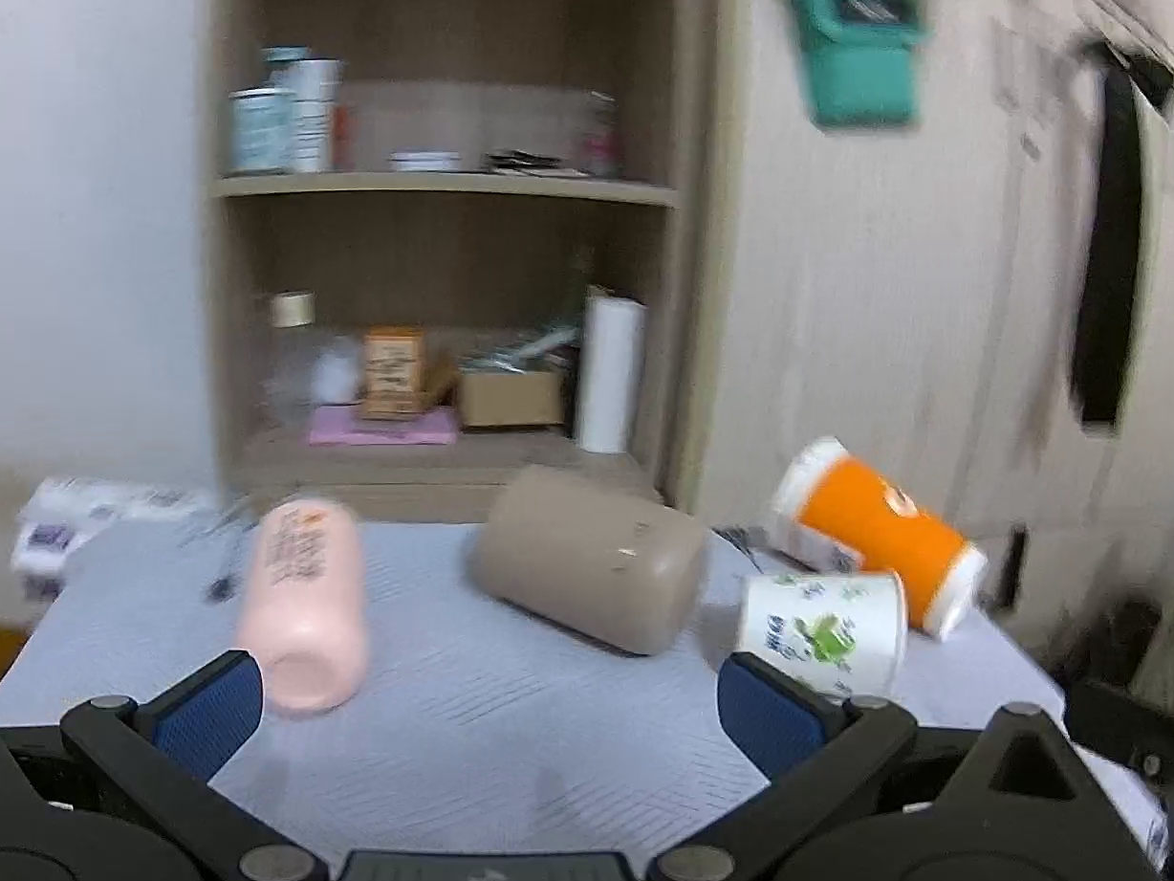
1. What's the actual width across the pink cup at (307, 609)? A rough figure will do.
2 inches
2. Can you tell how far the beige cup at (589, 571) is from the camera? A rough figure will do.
13 inches
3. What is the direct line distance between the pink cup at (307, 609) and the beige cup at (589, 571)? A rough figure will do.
5 inches
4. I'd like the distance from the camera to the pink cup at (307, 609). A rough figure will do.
11 inches
